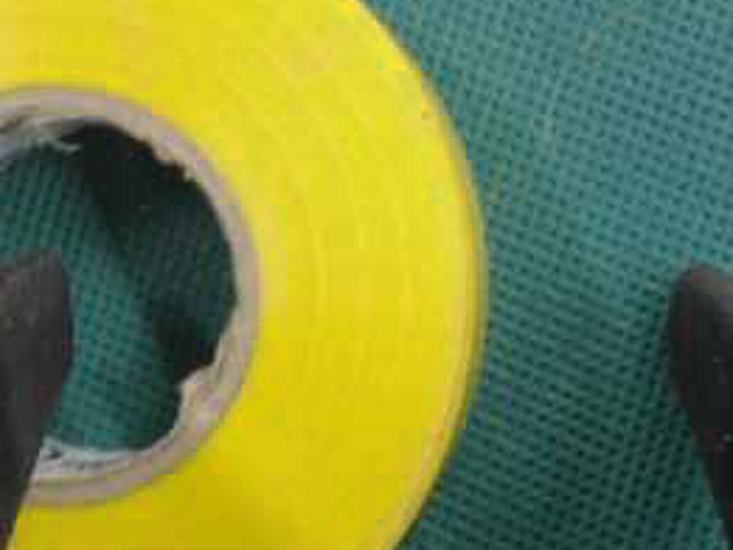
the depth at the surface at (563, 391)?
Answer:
17.3 cm.
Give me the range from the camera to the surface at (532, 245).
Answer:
17.2 cm.
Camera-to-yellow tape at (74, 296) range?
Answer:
17.7 cm.
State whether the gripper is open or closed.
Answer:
Open
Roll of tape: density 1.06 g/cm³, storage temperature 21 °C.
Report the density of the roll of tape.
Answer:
The density of the roll of tape is 1.06 g/cm³.
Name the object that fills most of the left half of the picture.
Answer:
A roll of yellow tape
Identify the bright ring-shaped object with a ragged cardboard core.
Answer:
It is a roll of yellow tape.
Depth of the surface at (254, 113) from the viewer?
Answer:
15.5 cm.
